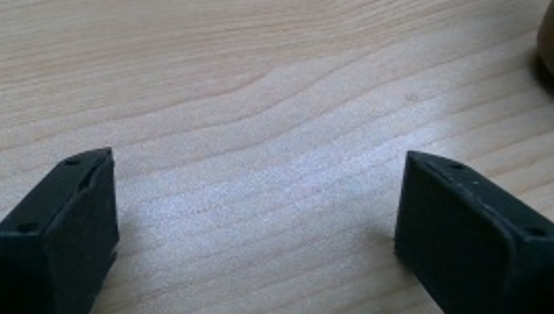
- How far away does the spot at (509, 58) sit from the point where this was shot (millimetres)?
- Approximately 148 millimetres
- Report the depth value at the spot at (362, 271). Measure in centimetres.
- Approximately 10.9 centimetres
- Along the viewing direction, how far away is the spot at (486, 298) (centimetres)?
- Approximately 6.8 centimetres
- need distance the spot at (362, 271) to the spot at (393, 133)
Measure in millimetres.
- Approximately 41 millimetres
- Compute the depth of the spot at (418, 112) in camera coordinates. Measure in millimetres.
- Approximately 134 millimetres
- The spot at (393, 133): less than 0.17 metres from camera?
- Yes
